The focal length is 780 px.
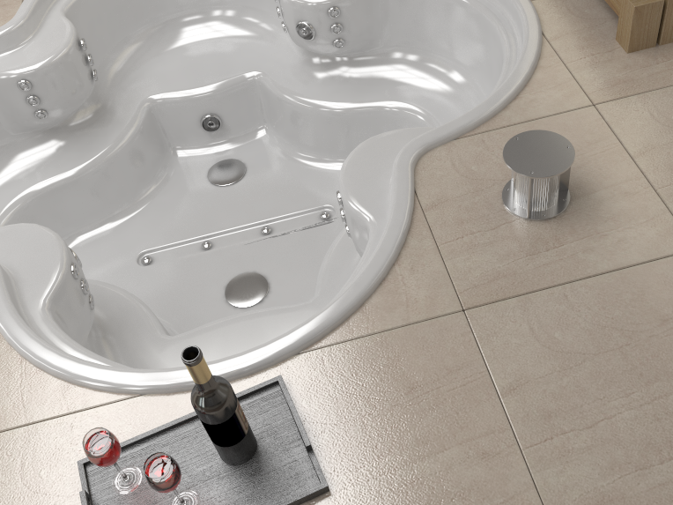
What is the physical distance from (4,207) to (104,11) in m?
0.82

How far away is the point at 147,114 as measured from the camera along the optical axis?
2856 millimetres

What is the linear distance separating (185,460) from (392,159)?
91cm

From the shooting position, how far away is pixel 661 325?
147cm

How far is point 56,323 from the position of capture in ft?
5.83

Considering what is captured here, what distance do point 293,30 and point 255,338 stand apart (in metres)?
1.14

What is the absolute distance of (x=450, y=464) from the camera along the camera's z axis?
4.44ft

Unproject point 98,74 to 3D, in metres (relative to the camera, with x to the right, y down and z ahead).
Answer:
(-0.87, -0.65, 2.89)

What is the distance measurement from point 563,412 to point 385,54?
5.48 ft

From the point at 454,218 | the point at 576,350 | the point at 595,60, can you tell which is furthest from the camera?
the point at 595,60

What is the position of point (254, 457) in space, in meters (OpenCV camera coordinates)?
(-0.15, 0.37, 1.41)

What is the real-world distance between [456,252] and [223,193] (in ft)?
4.49

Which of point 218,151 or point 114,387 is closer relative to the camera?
point 114,387

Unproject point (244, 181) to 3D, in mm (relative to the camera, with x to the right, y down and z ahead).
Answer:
(-336, -261, 2867)

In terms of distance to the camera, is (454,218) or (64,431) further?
(454,218)

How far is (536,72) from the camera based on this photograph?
2.03 meters

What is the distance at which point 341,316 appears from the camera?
1580 mm

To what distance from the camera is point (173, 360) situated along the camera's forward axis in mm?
2078

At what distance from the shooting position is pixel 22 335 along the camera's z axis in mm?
1661

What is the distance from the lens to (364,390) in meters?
1.48

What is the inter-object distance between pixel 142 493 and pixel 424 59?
1804 mm

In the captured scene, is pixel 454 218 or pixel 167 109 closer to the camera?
pixel 454 218

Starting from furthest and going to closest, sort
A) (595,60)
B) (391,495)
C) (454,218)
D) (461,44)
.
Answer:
(461,44), (595,60), (454,218), (391,495)
